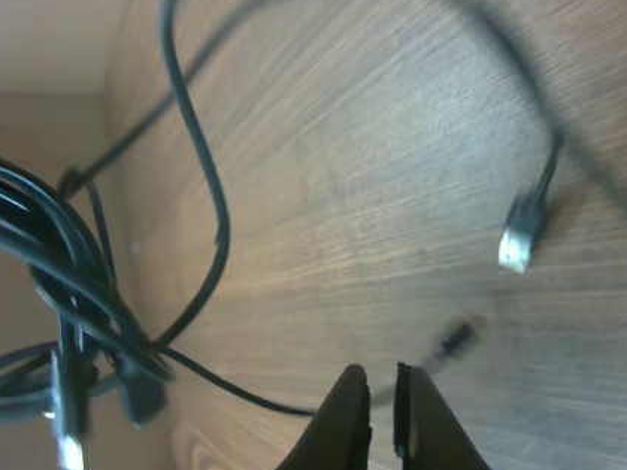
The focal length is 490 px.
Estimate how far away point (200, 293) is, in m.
0.550
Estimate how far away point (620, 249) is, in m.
0.170
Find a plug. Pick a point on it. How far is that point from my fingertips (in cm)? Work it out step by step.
Where the fingertips would meet: pixel (385, 388), depth ≈ 9.5 cm
Plug: pixel (526, 224), depth ≈ 19.8 cm
Forward = object depth − fingertip depth = 19.8 − 9.5 = 10.3 cm
Right of the fingertips ≈ 5.7 cm
Down from the fingertips ≈ -2.9 cm
Total distance = √(forward² + right² + down²) = √(10.3² + 5.7² + (-2.9)²) = 12.1 cm
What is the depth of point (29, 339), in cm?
71.6
